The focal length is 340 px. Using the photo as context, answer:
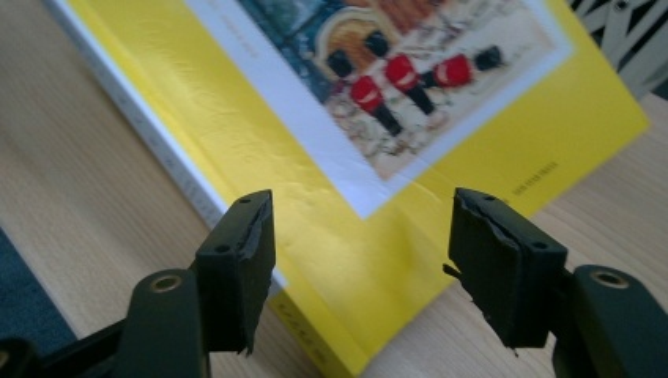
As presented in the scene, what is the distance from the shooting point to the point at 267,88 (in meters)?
0.150

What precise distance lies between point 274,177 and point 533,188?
11.8 centimetres

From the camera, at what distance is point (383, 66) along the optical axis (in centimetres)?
15.3

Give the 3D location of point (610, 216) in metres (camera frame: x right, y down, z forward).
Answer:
(0.200, 0.019, 0.244)

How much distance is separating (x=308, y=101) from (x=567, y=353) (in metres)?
0.125

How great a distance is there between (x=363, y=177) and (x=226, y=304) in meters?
0.097

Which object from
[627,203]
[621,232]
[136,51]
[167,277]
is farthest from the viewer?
[627,203]

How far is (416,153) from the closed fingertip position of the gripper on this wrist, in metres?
0.057

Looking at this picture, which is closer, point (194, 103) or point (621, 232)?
point (194, 103)

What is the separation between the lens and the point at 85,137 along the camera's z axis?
0.585ft

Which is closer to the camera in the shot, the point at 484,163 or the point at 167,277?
the point at 167,277

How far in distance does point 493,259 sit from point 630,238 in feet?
0.758

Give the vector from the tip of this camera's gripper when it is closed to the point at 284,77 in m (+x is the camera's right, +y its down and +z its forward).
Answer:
(-0.030, -0.058, 0.038)

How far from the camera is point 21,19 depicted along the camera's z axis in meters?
0.223

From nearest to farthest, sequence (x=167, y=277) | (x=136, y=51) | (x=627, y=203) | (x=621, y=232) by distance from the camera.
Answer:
(x=167, y=277), (x=136, y=51), (x=621, y=232), (x=627, y=203)

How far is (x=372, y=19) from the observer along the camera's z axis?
152 millimetres

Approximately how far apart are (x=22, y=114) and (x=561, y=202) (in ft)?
1.096

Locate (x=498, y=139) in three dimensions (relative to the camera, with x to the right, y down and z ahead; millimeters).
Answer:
(76, -23, 157)

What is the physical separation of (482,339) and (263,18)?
0.175 metres

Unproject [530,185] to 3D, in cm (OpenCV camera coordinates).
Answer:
(9.1, -0.2, 15.7)

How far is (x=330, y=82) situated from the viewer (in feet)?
0.499

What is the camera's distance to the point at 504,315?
0.073 m

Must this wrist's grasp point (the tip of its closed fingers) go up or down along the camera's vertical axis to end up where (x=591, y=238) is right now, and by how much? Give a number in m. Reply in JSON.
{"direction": "down", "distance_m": 0.024}

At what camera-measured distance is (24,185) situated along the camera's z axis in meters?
0.157

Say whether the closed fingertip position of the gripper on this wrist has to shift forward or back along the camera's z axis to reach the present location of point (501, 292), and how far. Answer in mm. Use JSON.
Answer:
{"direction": "back", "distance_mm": 38}

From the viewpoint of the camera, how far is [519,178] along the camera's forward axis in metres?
0.157

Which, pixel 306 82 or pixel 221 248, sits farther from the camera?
pixel 306 82
